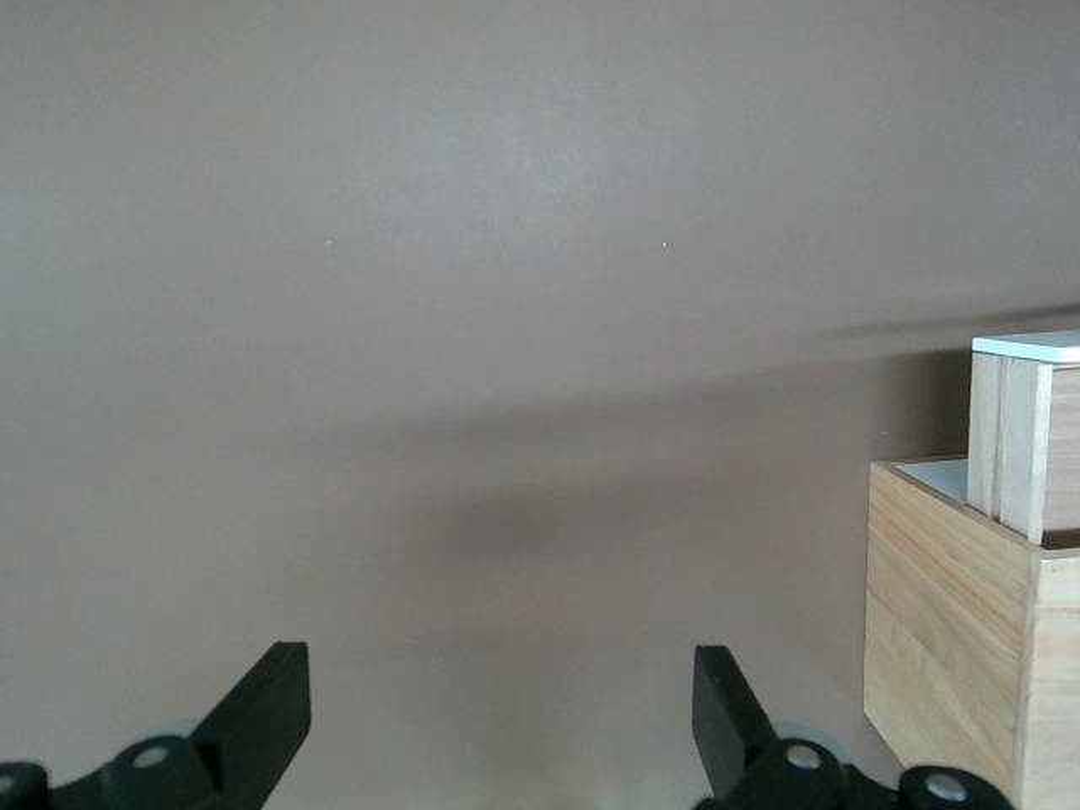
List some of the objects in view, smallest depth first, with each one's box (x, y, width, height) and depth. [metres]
1. wooden box: [967, 332, 113, 211], 0.409 m
2. small wooden drawer box: [864, 459, 216, 351], 0.455 m

